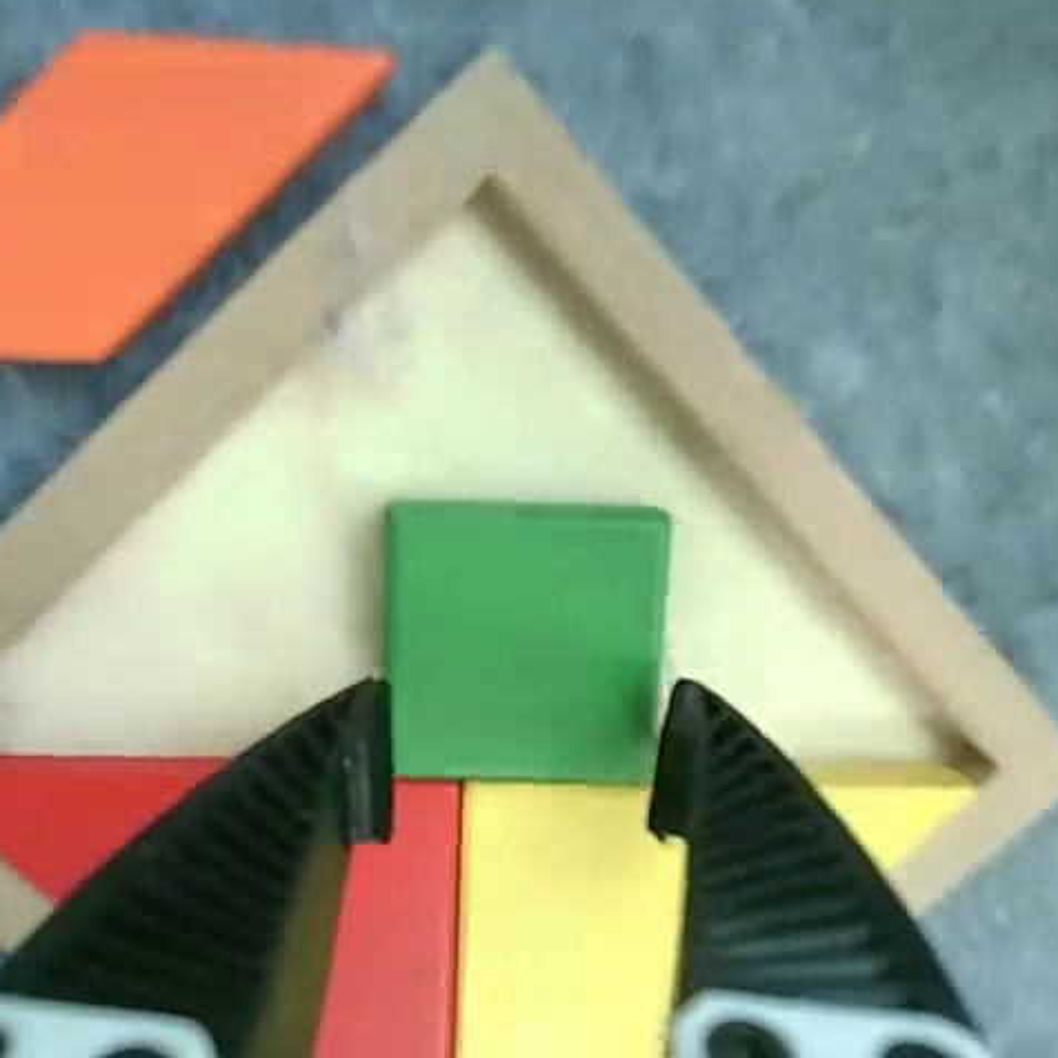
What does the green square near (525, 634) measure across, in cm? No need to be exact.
That'd be about 3 cm.
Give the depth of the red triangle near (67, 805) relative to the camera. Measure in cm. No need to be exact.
Roughly 13 cm from the viewpoint.
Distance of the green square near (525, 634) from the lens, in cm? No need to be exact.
Roughly 13 cm.
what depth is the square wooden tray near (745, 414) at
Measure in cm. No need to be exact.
About 12 cm from the camera.
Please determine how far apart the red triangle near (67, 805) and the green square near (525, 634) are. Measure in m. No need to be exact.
About 0.06 m, straight-line.
